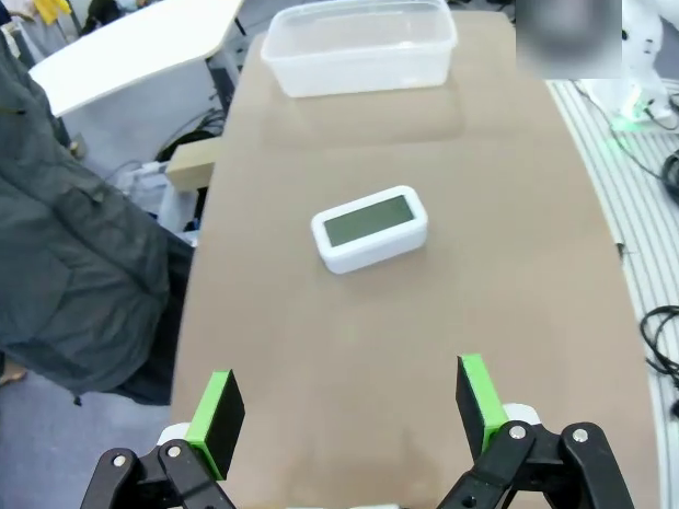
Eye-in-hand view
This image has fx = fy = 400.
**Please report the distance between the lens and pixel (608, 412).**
about 357 mm

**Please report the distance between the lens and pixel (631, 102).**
about 668 mm

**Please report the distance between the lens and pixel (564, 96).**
about 777 mm

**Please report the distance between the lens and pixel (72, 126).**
about 2642 mm

